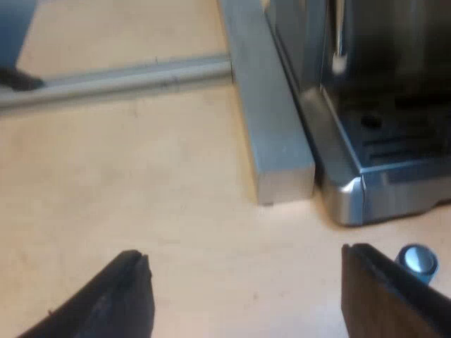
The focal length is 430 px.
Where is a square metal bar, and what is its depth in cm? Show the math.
Pixel: (271, 120)
Edges: (240, 103), (291, 93)
Span in pixels = sqrt((291 - 240)**2 + (103 - 93)**2) = 52 px
True span ~ 5.1 cm
Distance from the camera = focal length * true span / span in pixels = 430 * 5.1 / 52 = 42.2 cm
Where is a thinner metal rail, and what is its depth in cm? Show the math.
Pixel: (113, 78)
Edges: (113, 69), (116, 94)
Span in pixels = sqrt((116 - 113)**2 + (94 - 69)**2) = 25 px
True span ~ 3.1 cm
Distance from the camera = focal length * true span / span in pixels = 430 * 3.1 / 25 = 53.3 cm
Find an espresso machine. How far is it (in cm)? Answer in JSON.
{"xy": [366, 141], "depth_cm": 36.7}
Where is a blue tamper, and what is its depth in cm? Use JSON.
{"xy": [417, 259], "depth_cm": 30.7}
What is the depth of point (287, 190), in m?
0.386
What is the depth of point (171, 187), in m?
0.423
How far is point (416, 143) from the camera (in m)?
0.362
